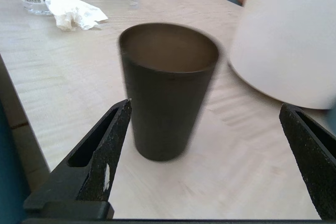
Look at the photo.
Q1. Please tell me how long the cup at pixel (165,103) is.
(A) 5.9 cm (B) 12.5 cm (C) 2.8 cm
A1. B

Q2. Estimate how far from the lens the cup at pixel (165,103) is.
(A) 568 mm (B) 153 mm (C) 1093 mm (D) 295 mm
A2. B

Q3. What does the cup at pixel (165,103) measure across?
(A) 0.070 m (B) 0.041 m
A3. A

